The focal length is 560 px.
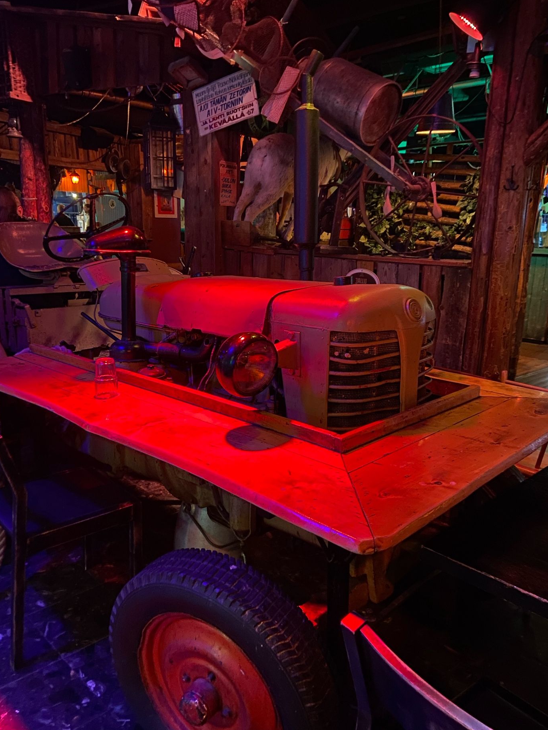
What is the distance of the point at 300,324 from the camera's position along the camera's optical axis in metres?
2.01

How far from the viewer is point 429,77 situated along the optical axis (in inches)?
327

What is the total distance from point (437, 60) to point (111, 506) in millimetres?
7028

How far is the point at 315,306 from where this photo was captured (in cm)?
199

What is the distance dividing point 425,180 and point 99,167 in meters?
9.03

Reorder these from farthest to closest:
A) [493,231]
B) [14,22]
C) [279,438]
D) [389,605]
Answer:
1. [14,22]
2. [493,231]
3. [279,438]
4. [389,605]

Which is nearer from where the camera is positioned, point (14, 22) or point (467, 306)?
point (467, 306)

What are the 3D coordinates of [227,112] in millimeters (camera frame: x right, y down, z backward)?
(-433, -2339, -5167)

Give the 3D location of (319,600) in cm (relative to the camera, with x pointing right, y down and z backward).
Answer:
(21, 111, -263)

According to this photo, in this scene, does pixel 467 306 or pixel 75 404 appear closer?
pixel 75 404

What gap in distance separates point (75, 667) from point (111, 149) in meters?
11.2

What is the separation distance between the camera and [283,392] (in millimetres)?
2120

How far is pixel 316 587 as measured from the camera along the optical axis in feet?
9.10

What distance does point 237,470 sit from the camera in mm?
1508

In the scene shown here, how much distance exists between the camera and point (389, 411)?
205 centimetres

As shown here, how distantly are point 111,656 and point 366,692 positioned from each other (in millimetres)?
1420

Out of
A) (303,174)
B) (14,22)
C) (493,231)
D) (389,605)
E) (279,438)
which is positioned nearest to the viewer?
(389,605)

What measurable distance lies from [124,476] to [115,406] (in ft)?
6.44

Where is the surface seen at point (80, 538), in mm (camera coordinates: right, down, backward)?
(-881, 791, -2536)

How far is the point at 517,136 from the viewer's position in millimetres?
4003

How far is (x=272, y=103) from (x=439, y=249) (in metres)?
1.91

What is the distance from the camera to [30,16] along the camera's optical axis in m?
6.67

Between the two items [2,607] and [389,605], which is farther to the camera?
[2,607]
